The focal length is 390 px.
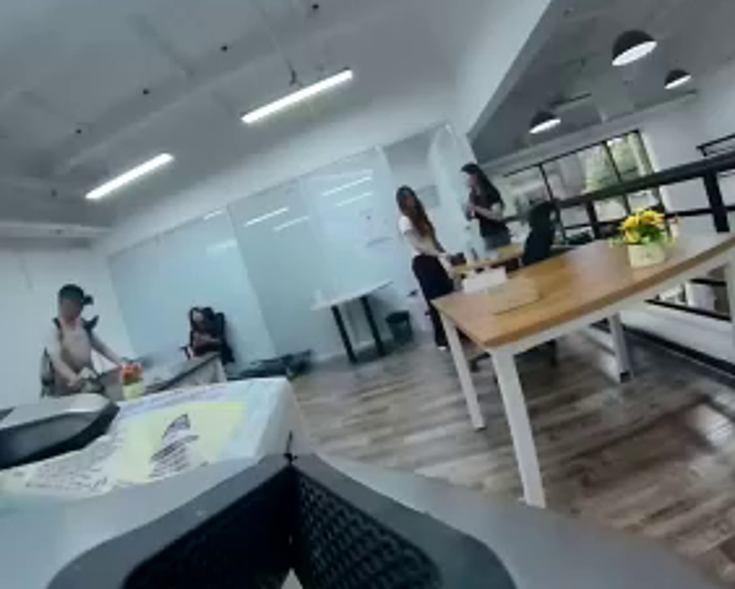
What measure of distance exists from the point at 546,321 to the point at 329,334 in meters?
3.881

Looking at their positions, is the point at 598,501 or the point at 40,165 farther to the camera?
the point at 40,165

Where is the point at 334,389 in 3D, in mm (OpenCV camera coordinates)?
(-285, 877, 3592)

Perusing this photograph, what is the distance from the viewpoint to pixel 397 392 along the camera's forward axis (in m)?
3.059

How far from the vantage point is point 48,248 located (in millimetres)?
4028

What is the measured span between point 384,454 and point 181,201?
4.235 metres

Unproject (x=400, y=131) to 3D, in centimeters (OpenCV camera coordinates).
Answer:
(43.5, -195.2, 456.1)

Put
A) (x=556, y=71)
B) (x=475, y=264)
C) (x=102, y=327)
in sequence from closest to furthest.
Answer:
(x=475, y=264)
(x=102, y=327)
(x=556, y=71)

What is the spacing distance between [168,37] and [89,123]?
160.9 centimetres

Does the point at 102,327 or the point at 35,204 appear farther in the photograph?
the point at 102,327

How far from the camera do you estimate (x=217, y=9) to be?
2855 mm

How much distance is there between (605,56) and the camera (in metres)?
5.608

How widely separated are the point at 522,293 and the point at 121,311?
546.1 centimetres

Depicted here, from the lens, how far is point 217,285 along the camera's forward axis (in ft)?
15.957

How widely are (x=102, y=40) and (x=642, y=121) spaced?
8743 mm

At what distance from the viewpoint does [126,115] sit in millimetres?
3646

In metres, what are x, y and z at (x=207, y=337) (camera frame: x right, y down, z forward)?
(-1.931, 0.551, 4.526)

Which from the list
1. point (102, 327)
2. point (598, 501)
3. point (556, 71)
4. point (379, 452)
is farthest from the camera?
point (556, 71)

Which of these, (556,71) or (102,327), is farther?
(556,71)

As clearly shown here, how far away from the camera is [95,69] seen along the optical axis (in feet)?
9.251

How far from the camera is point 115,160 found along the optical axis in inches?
171.32

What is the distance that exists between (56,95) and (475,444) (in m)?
4.603

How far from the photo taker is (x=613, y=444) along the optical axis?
60.65 inches
